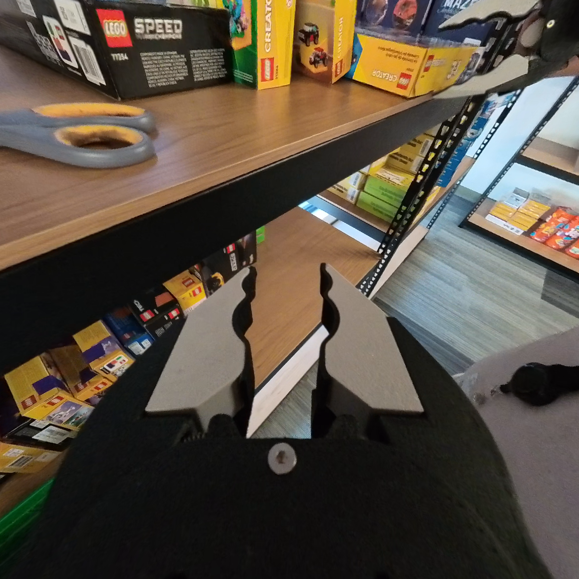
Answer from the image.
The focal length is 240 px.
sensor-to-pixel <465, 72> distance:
15.3 in
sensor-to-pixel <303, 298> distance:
29.4 in
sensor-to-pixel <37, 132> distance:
5.5 in
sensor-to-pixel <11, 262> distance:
4.1 in
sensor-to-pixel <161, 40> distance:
8.4 in
